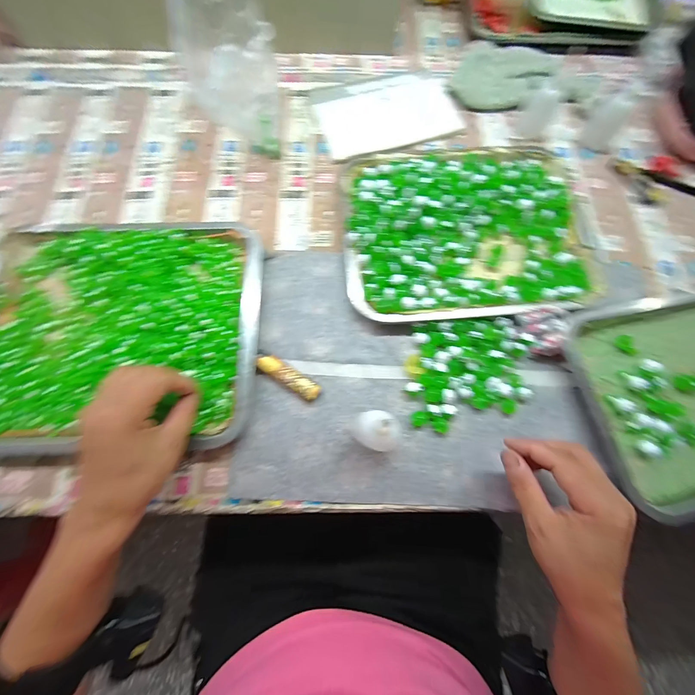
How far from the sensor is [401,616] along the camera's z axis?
43.2cm

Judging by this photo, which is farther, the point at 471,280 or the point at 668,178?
the point at 668,178

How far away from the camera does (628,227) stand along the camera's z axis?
15.85 inches

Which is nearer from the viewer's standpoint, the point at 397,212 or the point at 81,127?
the point at 397,212

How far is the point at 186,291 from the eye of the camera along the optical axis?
340 mm

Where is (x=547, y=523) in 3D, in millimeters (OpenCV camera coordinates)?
(153, 134, 232)

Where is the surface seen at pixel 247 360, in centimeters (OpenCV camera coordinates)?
(-10.5, 1.4, 31.9)

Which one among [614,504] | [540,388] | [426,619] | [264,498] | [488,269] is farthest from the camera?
[426,619]

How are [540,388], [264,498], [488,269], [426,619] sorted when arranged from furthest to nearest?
1. [426,619]
2. [488,269]
3. [540,388]
4. [264,498]

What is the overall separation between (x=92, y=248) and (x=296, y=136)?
11.79 inches

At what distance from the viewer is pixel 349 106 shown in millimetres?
445

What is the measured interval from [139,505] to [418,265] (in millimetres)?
349

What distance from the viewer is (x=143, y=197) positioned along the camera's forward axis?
40.8 centimetres

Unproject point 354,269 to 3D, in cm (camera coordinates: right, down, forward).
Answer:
(0.8, -9.1, 35.2)

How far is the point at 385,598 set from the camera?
450 millimetres

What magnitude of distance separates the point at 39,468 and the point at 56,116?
0.486 m

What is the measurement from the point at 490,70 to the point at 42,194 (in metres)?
0.656

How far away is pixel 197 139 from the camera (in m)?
0.434

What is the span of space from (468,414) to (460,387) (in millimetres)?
31

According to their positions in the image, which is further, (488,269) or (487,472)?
(488,269)

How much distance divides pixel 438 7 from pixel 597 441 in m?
0.714

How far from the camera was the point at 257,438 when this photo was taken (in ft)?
1.022

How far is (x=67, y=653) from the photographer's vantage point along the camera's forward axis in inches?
9.08
